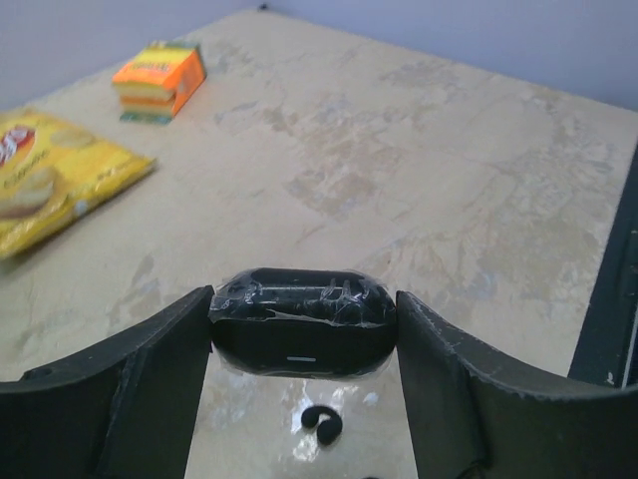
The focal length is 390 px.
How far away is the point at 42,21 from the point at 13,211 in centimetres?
32.1

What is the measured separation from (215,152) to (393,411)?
0.34m

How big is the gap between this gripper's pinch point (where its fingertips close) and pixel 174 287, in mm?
215

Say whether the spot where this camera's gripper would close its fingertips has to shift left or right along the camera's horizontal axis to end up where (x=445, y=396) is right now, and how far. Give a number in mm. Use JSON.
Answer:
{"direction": "right", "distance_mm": 36}

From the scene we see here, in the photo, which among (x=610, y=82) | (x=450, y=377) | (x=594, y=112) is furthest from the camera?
(x=610, y=82)

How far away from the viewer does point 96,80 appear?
0.57m

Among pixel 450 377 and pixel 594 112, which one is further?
pixel 594 112

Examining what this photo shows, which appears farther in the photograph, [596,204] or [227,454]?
[596,204]

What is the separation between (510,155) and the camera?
44.5 centimetres

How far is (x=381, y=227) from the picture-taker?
37.2 centimetres

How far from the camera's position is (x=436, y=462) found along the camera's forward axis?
0.311 feet

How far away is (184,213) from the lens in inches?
15.20

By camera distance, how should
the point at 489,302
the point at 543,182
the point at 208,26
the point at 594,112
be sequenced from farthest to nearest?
the point at 208,26 > the point at 594,112 > the point at 543,182 > the point at 489,302

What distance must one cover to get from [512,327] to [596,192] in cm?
21.1

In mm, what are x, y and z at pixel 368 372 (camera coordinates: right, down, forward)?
(15, 45, 135)

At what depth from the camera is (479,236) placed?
0.36 m

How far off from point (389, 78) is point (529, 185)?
10.59 inches

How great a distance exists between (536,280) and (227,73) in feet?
1.65

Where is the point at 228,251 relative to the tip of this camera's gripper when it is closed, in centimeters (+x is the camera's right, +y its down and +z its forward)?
(-7.9, -1.6, 20.5)

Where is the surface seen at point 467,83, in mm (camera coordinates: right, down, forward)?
(205, -230, 558)

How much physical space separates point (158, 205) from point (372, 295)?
32.8cm

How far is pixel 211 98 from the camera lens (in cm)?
53.4

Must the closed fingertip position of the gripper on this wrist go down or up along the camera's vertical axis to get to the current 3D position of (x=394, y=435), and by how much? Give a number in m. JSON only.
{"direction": "down", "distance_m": 0.100}

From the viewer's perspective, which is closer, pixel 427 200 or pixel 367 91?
pixel 427 200

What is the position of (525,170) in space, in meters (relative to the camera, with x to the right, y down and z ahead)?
(0.223, -0.080, 0.429)

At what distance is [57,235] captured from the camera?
0.37 meters

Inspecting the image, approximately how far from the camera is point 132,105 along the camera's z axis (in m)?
0.50
